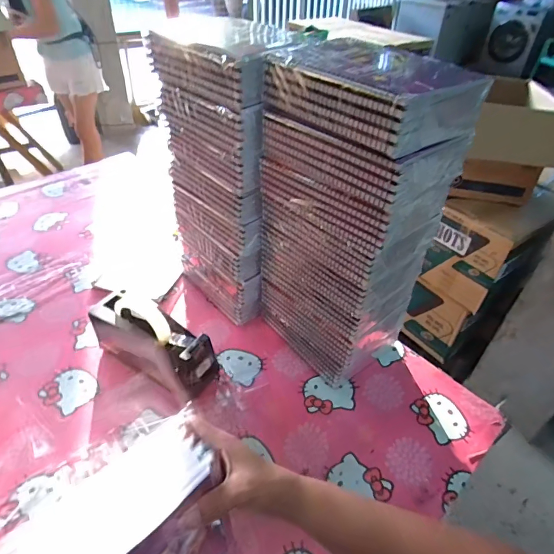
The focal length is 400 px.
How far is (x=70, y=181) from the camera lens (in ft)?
3.67

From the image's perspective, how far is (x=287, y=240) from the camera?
1.892 feet

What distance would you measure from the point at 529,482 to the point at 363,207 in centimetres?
147.1

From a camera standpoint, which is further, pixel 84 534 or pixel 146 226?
pixel 146 226

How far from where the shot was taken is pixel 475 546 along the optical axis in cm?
32.4

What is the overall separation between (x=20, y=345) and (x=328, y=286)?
537 mm

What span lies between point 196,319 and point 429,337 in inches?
43.73

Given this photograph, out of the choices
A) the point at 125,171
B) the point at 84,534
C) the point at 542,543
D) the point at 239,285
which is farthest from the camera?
the point at 542,543

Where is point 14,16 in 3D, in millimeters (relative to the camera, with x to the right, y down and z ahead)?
(-1235, -1227, 1882)

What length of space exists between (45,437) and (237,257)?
0.38 metres

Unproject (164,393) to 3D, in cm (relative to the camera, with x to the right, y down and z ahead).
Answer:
(-17.3, 17.9, 61.3)

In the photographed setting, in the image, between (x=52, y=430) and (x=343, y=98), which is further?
(x=52, y=430)

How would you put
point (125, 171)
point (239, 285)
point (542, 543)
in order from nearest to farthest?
point (239, 285)
point (125, 171)
point (542, 543)

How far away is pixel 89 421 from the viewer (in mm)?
589

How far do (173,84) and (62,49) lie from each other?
6.588 ft

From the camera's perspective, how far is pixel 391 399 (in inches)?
25.21

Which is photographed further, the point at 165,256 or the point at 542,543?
the point at 542,543

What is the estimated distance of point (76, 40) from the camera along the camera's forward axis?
2.05 m

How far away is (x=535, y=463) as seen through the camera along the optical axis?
139.8 centimetres

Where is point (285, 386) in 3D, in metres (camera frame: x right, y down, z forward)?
(0.014, 0.177, 0.648)

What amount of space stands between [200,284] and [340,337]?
12.92 inches

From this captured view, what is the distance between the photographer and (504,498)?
1.42 meters

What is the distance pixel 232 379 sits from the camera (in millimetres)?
657
